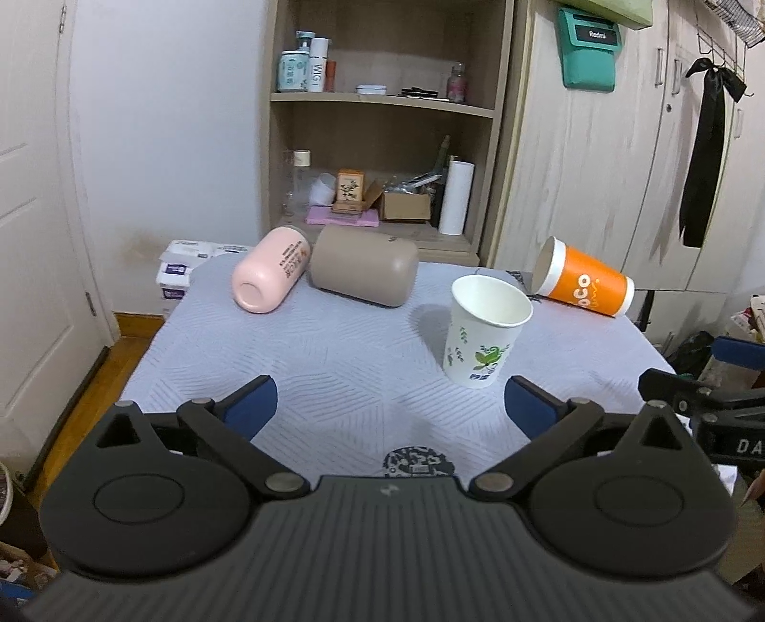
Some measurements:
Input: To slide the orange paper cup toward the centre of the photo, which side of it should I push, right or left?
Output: right
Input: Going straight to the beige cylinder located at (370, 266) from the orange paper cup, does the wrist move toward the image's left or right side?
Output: left
